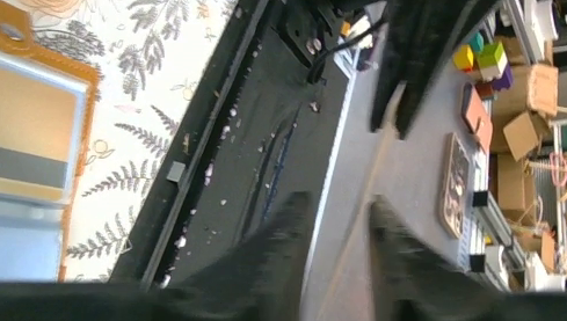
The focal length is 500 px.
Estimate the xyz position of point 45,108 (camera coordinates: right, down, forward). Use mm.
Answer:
(-110, -25, 245)

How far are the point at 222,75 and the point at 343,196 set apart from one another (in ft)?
0.558

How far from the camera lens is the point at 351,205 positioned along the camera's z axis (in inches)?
18.55

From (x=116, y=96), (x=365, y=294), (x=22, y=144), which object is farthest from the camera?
(x=365, y=294)

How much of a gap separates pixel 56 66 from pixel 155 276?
127 millimetres

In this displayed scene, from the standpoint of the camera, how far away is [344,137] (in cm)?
47.6

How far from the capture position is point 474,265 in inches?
3.41

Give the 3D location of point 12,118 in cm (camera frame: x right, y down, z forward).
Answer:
(-11.8, -1.9, 23.2)

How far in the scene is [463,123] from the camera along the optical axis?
78.2 centimetres

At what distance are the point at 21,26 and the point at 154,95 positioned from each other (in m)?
0.092

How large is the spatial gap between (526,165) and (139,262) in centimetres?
364.6

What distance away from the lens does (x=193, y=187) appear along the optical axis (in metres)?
0.329

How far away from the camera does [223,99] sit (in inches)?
14.29

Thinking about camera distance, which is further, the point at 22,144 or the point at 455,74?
the point at 455,74

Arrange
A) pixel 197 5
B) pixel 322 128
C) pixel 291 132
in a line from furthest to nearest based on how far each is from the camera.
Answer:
pixel 322 128, pixel 291 132, pixel 197 5

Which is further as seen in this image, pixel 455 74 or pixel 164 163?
pixel 455 74

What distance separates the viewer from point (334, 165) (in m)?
0.457

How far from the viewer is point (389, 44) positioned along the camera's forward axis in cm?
12.4

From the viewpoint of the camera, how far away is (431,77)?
0.125 m

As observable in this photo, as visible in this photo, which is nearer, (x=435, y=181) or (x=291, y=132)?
(x=291, y=132)

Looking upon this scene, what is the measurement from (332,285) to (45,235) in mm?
252

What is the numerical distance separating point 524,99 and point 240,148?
3132 millimetres

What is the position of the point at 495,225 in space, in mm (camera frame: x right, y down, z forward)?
(361, 111, 816)
